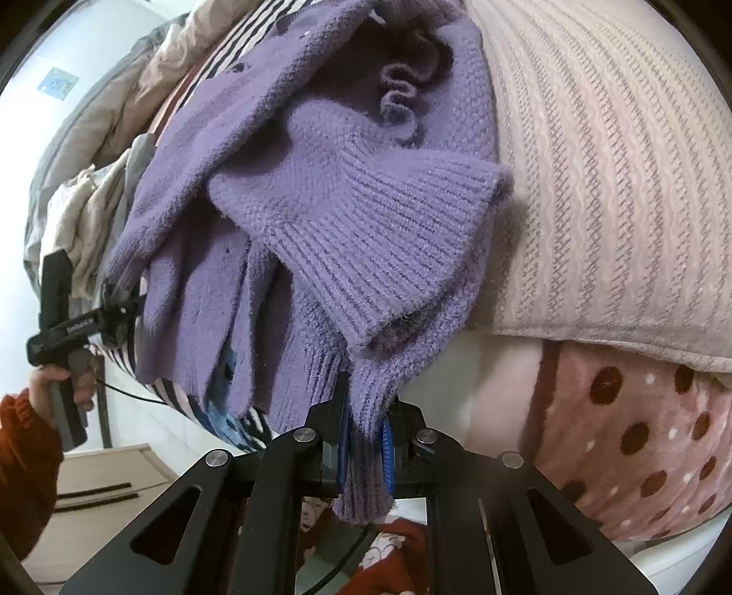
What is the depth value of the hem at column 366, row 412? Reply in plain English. The distance from the camera to the hem at column 366, row 412 is 9.3 cm.
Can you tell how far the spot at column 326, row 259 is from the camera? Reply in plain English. The camera is separated from the spot at column 326, row 259 by 10.6 cm.
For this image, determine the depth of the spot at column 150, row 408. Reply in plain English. From the look of it, the spot at column 150, row 408 is 115.9 cm from the camera.
